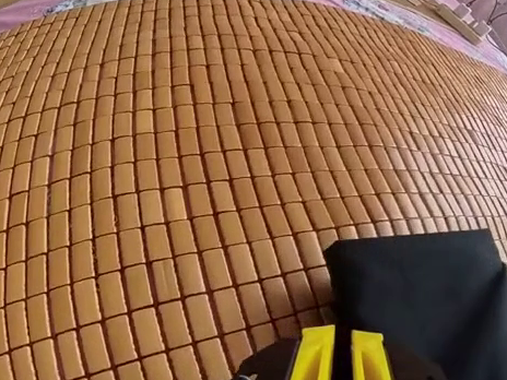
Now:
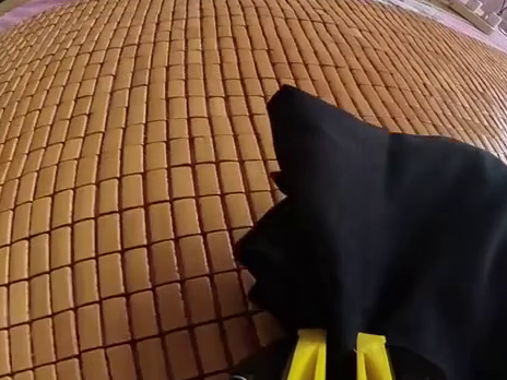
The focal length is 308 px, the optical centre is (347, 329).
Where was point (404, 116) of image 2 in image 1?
[388, 187]
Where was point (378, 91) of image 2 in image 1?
[360, 153]
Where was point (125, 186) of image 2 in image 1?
[86, 337]
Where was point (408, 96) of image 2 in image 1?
[393, 155]
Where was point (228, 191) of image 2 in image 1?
[201, 336]
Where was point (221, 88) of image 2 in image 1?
[177, 173]
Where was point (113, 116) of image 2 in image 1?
[54, 224]
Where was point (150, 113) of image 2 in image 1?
[96, 219]
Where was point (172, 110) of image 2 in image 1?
[121, 215]
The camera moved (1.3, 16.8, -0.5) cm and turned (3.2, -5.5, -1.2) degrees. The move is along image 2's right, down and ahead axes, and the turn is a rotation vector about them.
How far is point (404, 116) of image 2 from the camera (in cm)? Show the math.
Match in image 1: (388, 187)
Lens distortion: too large to triangulate
Depth ≈ 42.7 cm
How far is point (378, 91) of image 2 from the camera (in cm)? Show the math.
Match in image 1: (360, 153)
Lens distortion: too large to triangulate
Depth ≈ 43.0 cm
